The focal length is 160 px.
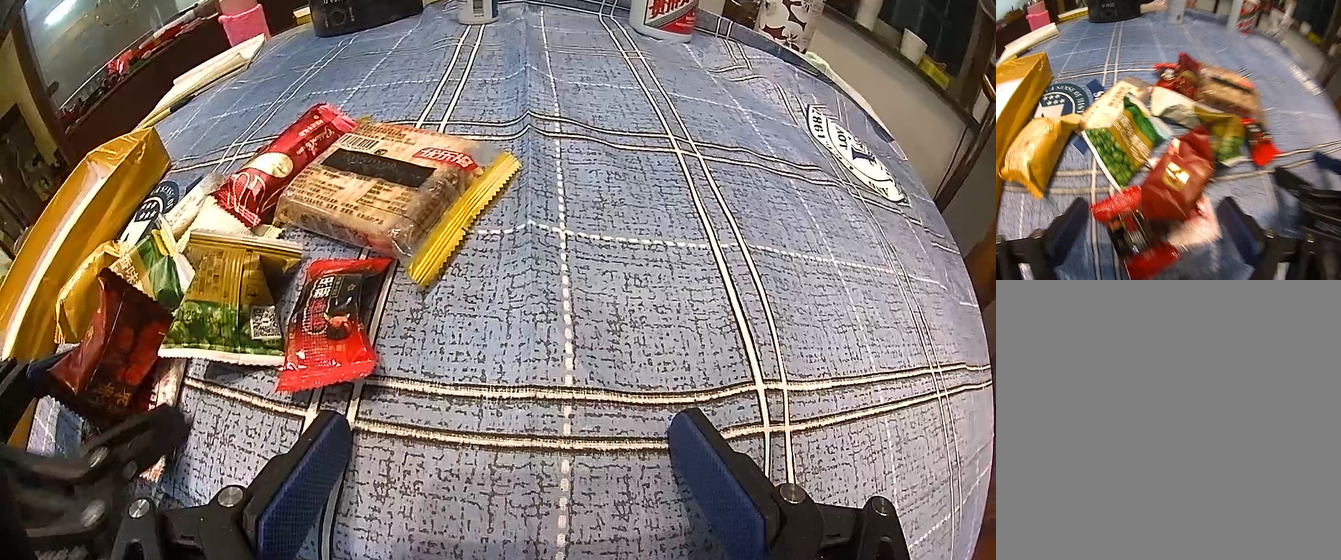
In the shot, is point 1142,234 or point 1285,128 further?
point 1285,128

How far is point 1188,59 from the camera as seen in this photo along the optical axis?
18.9 centimetres

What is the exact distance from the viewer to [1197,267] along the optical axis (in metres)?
0.09

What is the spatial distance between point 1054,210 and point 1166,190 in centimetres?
9.3

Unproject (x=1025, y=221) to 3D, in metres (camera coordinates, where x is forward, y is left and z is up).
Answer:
(0.084, 0.116, -0.065)

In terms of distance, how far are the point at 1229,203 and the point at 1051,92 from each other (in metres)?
0.23

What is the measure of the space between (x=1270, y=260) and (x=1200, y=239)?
0.07 meters

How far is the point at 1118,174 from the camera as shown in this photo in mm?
113

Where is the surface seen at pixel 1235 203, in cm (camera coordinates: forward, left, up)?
(9.6, -4.5, -4.0)

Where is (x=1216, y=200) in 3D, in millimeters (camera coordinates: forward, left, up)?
(123, -40, -48)

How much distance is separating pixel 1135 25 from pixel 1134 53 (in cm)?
16.4

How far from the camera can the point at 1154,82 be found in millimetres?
192

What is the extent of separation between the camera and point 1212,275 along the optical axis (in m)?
0.09

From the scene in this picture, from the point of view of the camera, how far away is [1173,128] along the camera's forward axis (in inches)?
6.14

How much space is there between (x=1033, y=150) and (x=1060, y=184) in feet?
0.12

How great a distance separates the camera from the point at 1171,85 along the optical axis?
0.508 feet

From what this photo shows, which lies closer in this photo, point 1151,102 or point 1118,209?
point 1118,209

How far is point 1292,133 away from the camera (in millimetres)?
188

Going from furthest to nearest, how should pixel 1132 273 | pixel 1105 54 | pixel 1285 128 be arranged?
pixel 1105 54, pixel 1285 128, pixel 1132 273

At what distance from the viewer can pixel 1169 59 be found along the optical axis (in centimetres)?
23.2

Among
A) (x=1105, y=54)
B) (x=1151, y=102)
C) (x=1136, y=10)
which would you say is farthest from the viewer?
(x=1136, y=10)

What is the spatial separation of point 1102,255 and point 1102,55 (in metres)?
0.26
